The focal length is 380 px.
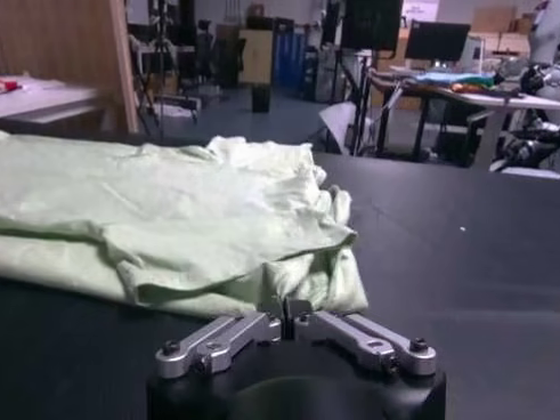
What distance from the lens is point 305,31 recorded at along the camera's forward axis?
23.285ft

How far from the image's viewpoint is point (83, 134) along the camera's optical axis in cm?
63.5

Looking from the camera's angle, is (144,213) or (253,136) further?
(253,136)

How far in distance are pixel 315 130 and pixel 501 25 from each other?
3.928m

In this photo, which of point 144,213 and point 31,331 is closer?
point 31,331

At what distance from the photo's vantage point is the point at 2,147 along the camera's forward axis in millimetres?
517

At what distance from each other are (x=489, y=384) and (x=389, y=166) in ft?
1.278

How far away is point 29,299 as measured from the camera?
0.254 meters

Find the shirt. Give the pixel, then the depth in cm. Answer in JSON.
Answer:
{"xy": [126, 204], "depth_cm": 37.1}

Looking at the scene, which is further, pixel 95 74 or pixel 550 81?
pixel 550 81

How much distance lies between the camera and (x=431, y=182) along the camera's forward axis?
1.686ft

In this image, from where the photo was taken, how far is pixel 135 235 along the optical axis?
28.4cm

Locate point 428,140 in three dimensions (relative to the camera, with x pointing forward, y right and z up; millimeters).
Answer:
(3839, 1482, 692)

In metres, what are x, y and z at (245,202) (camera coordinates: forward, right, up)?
(0.395, -0.037, 0.008)

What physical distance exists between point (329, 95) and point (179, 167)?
6.056 meters

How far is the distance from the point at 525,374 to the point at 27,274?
33.3cm

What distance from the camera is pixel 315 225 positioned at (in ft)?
1.057

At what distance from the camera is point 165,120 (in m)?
4.392
